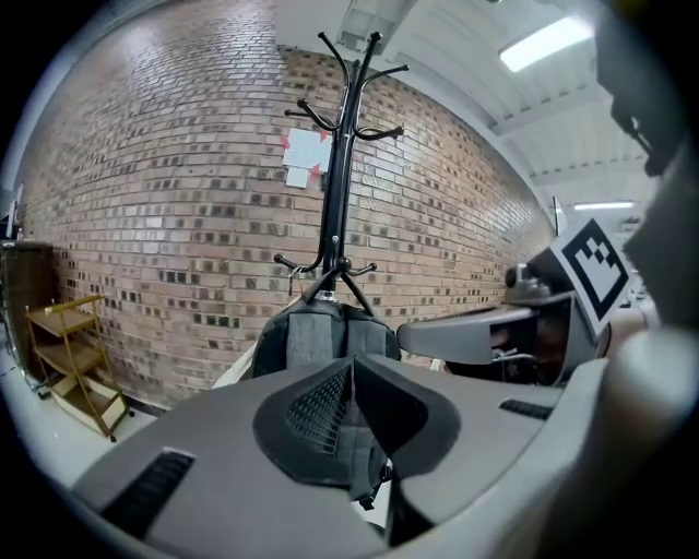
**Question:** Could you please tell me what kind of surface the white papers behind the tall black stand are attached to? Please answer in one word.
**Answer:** Wall

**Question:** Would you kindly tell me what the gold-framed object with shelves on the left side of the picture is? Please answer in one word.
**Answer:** Cart

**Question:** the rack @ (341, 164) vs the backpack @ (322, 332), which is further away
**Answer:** The rack

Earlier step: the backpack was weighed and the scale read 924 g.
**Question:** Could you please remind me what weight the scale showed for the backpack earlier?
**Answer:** The scale showed 924 g for the backpack.

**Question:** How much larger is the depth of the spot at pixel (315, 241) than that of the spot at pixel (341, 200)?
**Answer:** 374 millimeters

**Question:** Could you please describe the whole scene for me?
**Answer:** This is a wide-angle indoor view from a gripper, facing a patterned brick wall under a white ceiling with bright lights. A tall black coat rack stands in the middle with a dark backpack at its lower part, and white papers are fixed to the wall behind it. On the left there is a small gold-framed cart with shelves, and on the right there is a black-and-white square marker attached to grey equipment.

